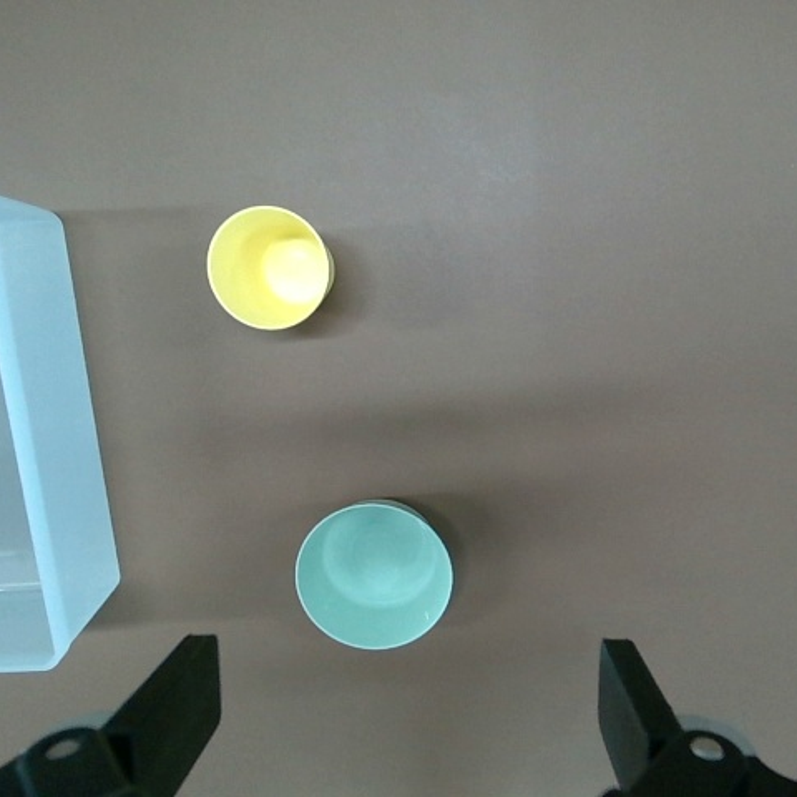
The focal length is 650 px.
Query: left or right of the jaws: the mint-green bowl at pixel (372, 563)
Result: left
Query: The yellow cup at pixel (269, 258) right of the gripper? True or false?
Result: false
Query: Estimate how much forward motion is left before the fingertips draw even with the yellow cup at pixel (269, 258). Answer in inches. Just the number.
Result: 12.8
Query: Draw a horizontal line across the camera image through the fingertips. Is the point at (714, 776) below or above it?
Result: below
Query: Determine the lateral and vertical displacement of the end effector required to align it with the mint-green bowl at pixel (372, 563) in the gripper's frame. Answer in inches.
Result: 2.3 left; 4.1 down
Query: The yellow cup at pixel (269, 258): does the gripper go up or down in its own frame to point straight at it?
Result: up
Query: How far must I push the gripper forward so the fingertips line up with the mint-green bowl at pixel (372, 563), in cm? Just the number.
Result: 36.8
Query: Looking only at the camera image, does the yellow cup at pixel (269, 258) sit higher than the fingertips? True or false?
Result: true
